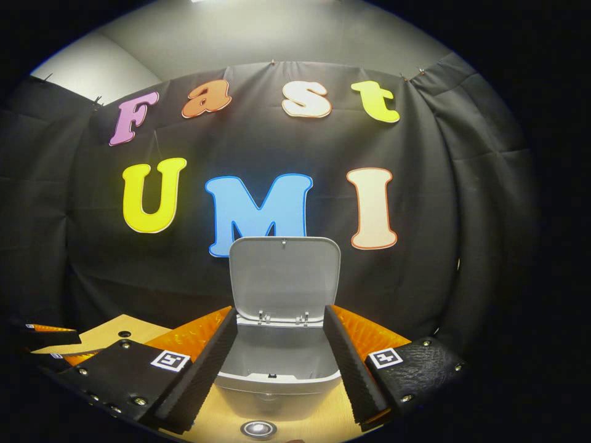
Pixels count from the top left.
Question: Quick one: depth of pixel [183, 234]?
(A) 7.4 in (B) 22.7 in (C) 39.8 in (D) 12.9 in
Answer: B

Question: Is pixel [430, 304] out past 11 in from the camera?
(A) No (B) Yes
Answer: B

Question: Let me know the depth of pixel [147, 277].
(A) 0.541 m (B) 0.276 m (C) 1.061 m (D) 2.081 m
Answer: A

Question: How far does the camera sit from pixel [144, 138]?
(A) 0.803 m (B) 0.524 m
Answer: B

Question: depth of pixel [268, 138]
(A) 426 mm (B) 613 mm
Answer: B

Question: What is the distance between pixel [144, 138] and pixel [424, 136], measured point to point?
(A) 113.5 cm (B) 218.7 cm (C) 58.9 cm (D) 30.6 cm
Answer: A

